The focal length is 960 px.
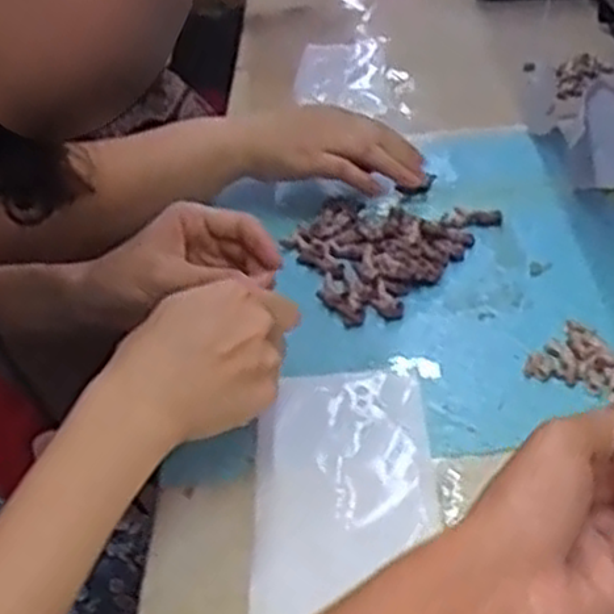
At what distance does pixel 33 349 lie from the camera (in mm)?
599

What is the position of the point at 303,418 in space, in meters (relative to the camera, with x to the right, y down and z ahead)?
(-0.002, 0.067, 0.571)

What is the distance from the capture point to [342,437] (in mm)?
556

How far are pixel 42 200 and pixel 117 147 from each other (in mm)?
185

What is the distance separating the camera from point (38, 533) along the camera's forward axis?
413mm

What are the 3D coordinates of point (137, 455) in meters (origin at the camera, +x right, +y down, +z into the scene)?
(-0.081, 0.071, 0.454)

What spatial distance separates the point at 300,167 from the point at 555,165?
0.766ft

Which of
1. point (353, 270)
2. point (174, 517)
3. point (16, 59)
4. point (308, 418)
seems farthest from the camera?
point (353, 270)

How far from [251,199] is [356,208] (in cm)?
9.3

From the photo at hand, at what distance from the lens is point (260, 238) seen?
57.4cm

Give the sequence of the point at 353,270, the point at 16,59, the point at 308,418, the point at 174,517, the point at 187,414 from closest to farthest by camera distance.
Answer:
the point at 16,59 → the point at 187,414 → the point at 174,517 → the point at 308,418 → the point at 353,270

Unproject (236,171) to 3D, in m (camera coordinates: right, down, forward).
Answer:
(-0.056, -0.107, 0.772)

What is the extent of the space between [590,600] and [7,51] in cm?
31.8

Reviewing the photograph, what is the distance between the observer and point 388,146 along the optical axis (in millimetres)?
767

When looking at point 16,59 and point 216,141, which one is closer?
point 16,59

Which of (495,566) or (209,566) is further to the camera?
(209,566)

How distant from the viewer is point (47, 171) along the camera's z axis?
0.578 m

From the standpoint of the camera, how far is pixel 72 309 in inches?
23.64

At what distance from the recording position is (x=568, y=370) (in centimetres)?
58.1

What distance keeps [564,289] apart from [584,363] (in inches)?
3.82

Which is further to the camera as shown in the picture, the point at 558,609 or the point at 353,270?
the point at 353,270

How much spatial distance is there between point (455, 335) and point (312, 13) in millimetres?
840

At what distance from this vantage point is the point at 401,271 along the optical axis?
26.73 inches
